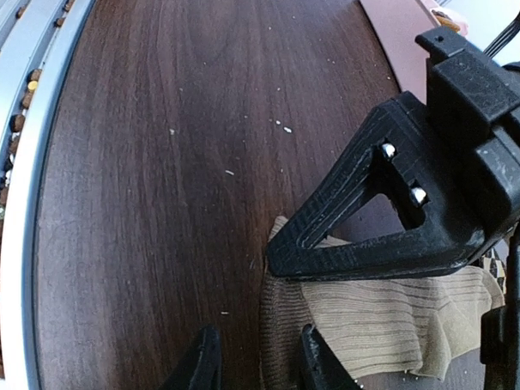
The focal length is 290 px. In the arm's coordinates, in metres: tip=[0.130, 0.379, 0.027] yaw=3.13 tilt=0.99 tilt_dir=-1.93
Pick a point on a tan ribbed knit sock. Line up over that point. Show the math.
Tan ribbed knit sock: pixel (383, 326)
Going straight down, the gripper lands at: (235, 336)
Error right in the picture ≈ 0.088 m
Error up in the picture ≈ -0.001 m
Picture right, in the arm's axes = (cos(yaw), sin(yaw)) = (cos(3.13), sin(3.13)) = (-1.000, 0.012)
Picture up, in the arm's axes = (-sin(yaw), cos(yaw)) = (-0.012, -1.000)
Move = error right × picture right + error up × picture up = 0.088 × (-1.000, 0.012) + (-0.001) × (-0.012, -1.000) = (-0.088, 0.002) m
Target = tip + move = (0.130, 0.379) + (-0.088, 0.002) = (0.042, 0.381) m
Length of the move = √((-0.088)² + 0.002²) = 0.088 m
Lined up before moving (within 0.02 m)? 0.088 ≥ 0.02, so no
